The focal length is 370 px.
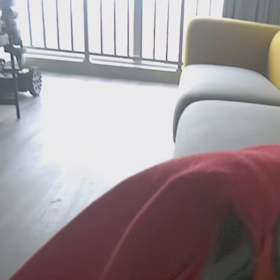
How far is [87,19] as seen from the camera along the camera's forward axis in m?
3.58

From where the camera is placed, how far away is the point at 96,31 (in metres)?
3.60

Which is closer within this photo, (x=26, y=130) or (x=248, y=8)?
(x=26, y=130)

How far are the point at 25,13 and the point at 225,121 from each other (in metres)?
2.90

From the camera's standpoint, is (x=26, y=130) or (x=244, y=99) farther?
(x=26, y=130)

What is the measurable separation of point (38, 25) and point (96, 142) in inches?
79.91

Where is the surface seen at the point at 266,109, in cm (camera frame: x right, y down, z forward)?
(46.4, -11.7, 135.3)

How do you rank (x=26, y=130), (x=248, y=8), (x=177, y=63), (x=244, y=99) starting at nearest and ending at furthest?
(x=244, y=99) → (x=26, y=130) → (x=248, y=8) → (x=177, y=63)

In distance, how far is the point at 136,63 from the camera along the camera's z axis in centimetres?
359.8

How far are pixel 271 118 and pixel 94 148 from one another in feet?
3.17

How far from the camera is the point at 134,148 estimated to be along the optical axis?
1954 mm

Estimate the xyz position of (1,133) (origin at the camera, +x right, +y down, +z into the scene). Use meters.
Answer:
(-0.660, -0.032, 2.107)

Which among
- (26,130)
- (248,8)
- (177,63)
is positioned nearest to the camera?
(26,130)

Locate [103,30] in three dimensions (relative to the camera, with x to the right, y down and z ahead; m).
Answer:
(-0.309, -0.982, 3.587)

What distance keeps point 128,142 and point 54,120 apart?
53.1 cm

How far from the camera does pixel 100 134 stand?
212.0 centimetres

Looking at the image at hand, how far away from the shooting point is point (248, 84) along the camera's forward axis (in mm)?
1813

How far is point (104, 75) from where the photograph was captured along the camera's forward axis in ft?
11.73

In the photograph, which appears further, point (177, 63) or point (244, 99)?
point (177, 63)

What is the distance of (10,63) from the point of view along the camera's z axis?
8.961ft

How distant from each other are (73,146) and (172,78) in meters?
1.68

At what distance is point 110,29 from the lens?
3.58 m

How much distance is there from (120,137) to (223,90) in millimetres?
654
